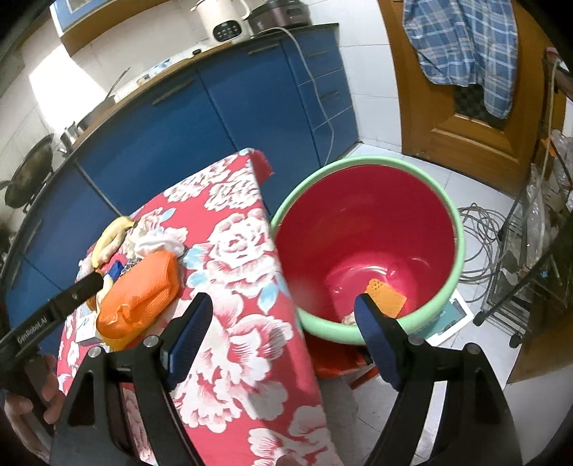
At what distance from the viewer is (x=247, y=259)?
238 mm

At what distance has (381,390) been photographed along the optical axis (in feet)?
1.637

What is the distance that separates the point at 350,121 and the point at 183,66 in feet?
3.168

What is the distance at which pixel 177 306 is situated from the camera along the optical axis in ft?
0.735

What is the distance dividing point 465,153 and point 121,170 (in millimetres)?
1423

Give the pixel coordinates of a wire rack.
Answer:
(533, 258)

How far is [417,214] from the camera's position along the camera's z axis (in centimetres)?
28.9

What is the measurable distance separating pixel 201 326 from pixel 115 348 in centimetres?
20.7

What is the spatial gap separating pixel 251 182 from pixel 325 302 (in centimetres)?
27.2

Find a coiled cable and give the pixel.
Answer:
(484, 243)

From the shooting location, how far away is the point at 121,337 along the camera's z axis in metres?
0.172

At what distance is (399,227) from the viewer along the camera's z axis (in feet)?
1.135

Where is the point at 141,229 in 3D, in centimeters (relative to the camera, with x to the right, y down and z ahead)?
(-22.1, -1.2, 28.8)

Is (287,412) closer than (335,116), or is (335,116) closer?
(287,412)

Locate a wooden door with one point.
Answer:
(465,107)

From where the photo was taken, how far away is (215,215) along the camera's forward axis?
31.2 centimetres

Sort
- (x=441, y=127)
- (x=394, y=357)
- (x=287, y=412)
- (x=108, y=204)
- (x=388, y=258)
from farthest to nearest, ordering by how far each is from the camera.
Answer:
(x=441, y=127)
(x=108, y=204)
(x=388, y=258)
(x=287, y=412)
(x=394, y=357)

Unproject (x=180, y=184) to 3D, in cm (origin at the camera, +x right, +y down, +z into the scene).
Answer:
(-22.9, -11.6, 43.6)

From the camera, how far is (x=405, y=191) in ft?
0.930

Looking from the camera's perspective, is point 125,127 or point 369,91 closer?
point 125,127
